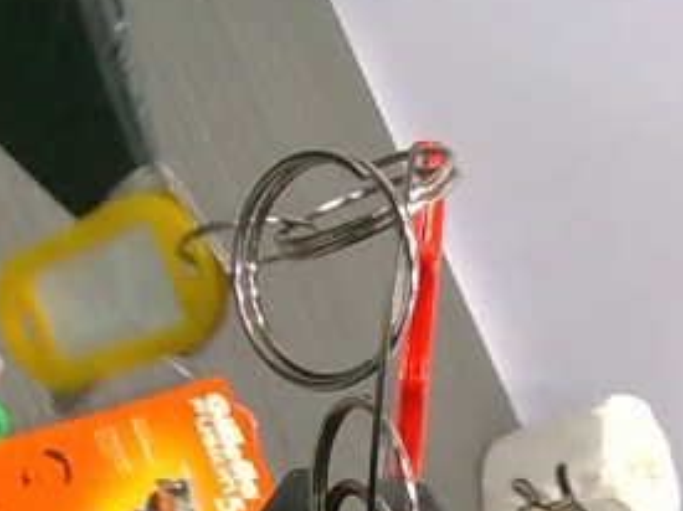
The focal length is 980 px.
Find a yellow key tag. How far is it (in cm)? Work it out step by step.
Location: (105, 298)
Endpoints: (74, 225), (143, 363)
Apparent size = sqrt((143 - 74)^2 + (363 - 225)^2) = 154 px
Actual size: about 2.2 cm
Distance = focal length * actual size / apparent size = 980 * 2.2 / 154 = 14.0 cm
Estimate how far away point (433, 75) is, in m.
0.795
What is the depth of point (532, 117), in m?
0.757
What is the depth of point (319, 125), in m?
0.730
